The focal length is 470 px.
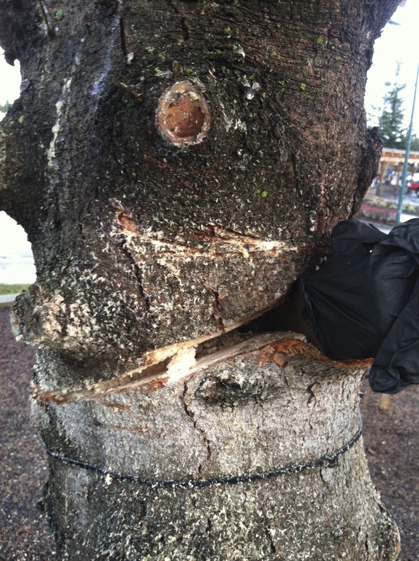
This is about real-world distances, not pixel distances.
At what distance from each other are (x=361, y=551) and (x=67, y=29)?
1633mm

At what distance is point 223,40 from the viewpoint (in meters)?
1.09

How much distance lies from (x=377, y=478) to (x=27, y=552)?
2358 millimetres

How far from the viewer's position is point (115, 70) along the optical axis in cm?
112

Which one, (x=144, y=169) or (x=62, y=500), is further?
(x=62, y=500)

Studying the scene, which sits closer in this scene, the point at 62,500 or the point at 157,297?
the point at 157,297

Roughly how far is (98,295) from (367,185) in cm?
81

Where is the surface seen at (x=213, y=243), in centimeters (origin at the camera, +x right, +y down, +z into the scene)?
(1, -9, 115)

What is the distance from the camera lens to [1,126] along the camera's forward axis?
4.26 feet

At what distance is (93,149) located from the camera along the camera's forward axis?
3.74 feet

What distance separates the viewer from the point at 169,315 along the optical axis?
3.74ft

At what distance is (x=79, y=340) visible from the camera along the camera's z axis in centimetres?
111

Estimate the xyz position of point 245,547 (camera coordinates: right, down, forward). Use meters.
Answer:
(0.09, 0.66, 1.18)

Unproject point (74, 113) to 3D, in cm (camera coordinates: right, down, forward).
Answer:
(-34, -42, 118)

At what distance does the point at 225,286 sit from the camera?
1177 millimetres

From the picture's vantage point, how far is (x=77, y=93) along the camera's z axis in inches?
46.4

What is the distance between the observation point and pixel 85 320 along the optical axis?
110cm

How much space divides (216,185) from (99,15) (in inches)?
20.5

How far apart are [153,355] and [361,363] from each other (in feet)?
1.83

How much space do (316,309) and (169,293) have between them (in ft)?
1.24
